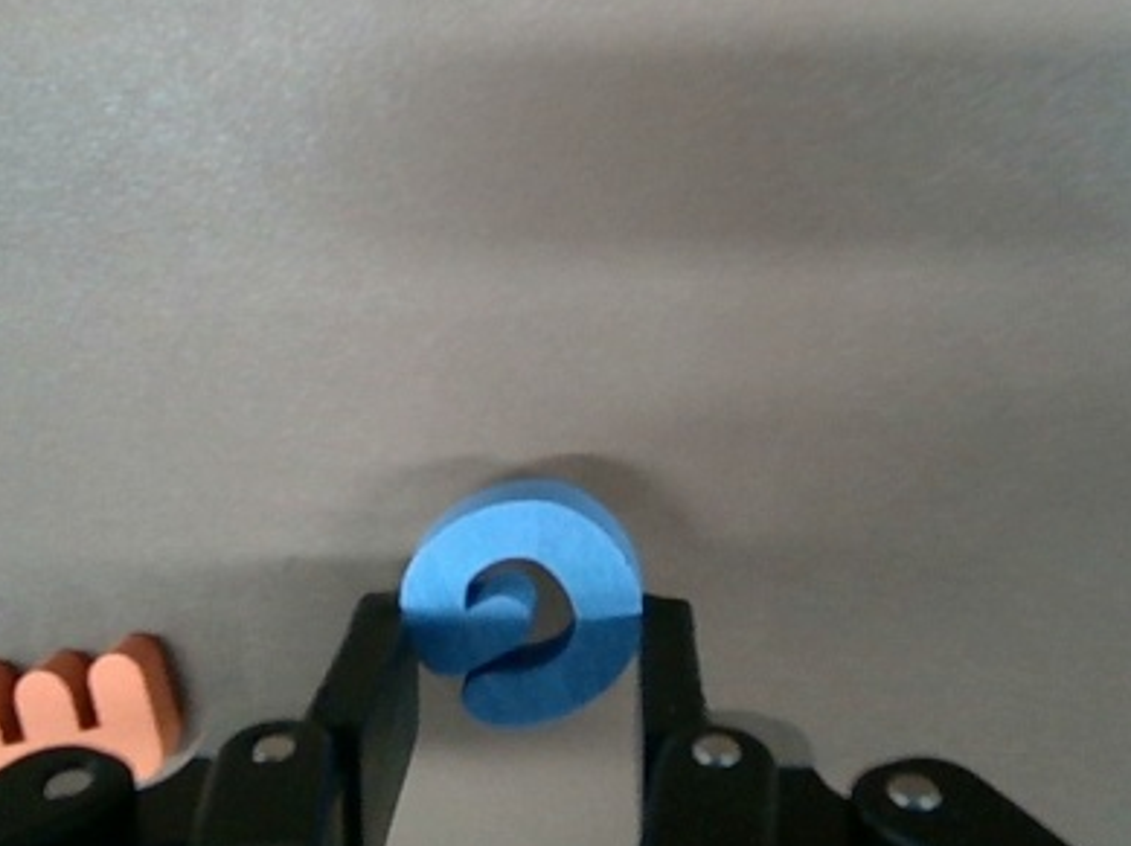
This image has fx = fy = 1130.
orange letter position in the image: (65,713)
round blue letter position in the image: (518,600)
